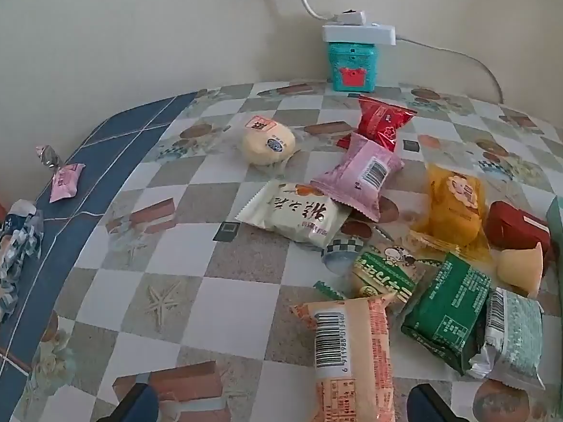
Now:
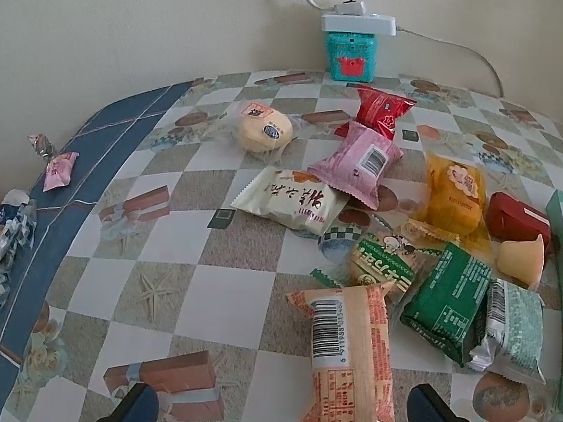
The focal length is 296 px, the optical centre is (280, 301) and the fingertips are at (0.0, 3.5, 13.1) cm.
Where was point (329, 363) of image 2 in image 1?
[332, 373]
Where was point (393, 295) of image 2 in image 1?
[394, 306]
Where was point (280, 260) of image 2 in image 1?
[285, 272]
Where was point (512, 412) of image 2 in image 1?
[512, 418]
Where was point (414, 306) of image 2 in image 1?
[415, 316]
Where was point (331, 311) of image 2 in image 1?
[333, 322]
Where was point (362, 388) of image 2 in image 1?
[364, 396]
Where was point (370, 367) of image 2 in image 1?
[371, 377]
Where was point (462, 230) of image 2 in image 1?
[462, 240]
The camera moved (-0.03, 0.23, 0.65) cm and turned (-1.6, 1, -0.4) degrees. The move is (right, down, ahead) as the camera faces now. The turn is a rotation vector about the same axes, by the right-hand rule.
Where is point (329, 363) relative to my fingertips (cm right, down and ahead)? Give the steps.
Match in image 1: (332, 373)
Lens distortion: small
Corrected for the turn = (332, 373) rotated by (1.6, -1, 0.4) degrees = (326, 364)
Parallax in x = 326 - 329 = -3 px, too small to triangulate
Depth: about 14.5 cm
Right of the camera = (x - centre x) * depth / focal length = (329 - 280) * 14.5 / 296 = 2.4 cm
Down from the camera = (y - centre y) * depth / focal length = (363 - 301) * 14.5 / 296 = 3.0 cm
Offset = (right, down, depth) - fingertips = (2.4, 3.0, 14.5) - (0.0, 3.5, 13.1) = (2.4, -0.5, 1.4) cm
Between the fingers? maybe
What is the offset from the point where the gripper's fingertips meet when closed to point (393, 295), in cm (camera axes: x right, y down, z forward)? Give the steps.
Match in image 1: (394, 306)
Lens distortion: small
Corrected for the turn = (394, 306) rotated by (1.6, -1, 0.4) degrees = (388, 299)
Parallax in x = 388 - 393 = -5 px, too small to triangulate
Depth: about 18.2 cm
Right of the camera: about 7.3 cm
Down from the camera: about -0.4 cm
Offset = (right, down, depth) - fingertips = (7.3, -0.4, 18.2) - (0.0, 3.5, 13.1) = (7.3, -3.9, 5.1) cm
Between the fingers? no
